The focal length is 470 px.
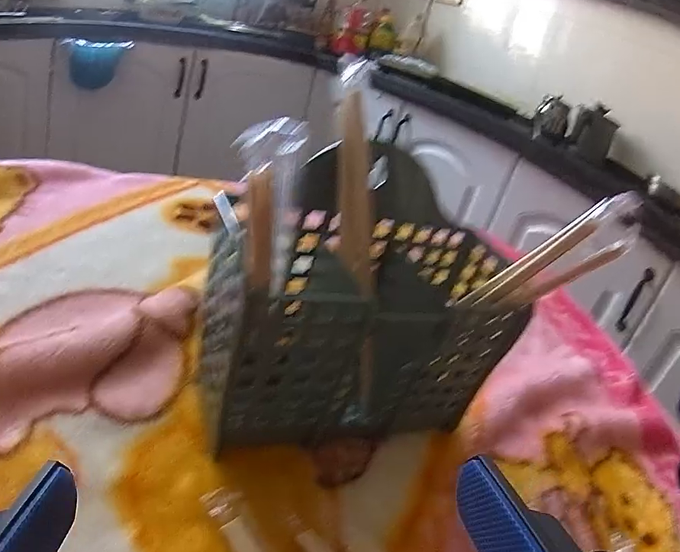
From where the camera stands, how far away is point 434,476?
0.885ft

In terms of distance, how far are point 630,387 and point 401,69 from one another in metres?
1.080

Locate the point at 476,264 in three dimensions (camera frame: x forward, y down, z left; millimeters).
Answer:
(306, -9, -91)

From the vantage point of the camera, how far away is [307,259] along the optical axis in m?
0.264

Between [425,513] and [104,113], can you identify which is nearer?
[425,513]

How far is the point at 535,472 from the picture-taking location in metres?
0.301

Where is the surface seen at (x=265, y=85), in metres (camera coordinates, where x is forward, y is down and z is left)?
(1.408, -0.616, 0.216)

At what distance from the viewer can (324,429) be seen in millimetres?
262

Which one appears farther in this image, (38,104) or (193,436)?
(38,104)

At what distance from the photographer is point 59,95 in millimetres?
1076

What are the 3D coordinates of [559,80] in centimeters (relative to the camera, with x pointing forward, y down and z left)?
(135.4, -66.2, -74.5)

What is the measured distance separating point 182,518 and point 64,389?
107mm

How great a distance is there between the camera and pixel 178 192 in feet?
1.739

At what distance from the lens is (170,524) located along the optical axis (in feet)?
0.622

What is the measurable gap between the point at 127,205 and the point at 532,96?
1.437 meters

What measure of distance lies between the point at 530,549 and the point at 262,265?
0.135 metres

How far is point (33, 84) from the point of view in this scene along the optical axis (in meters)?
1.012

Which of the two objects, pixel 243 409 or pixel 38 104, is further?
pixel 38 104

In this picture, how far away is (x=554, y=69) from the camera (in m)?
1.363

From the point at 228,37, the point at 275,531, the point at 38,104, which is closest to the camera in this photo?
the point at 275,531

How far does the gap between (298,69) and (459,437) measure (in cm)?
139.3

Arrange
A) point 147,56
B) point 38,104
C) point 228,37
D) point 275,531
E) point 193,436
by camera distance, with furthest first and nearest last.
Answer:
point 228,37 → point 147,56 → point 38,104 → point 193,436 → point 275,531

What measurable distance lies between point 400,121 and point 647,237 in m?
0.700
